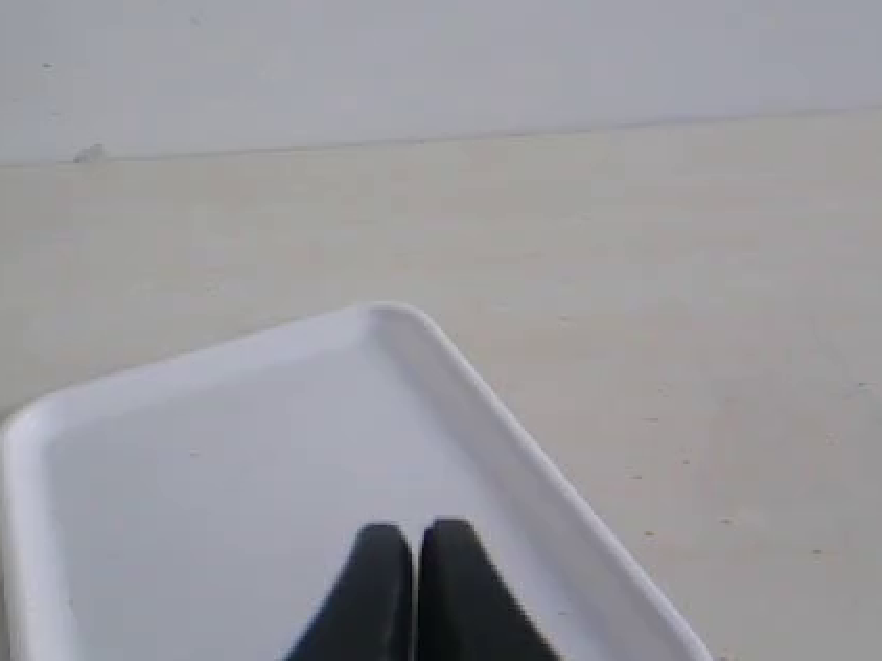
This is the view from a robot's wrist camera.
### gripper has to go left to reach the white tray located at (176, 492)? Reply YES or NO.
YES.

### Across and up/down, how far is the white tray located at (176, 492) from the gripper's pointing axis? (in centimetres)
Left 9.3 cm; down 13.6 cm.

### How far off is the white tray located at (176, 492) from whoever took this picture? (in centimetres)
41.2 cm.

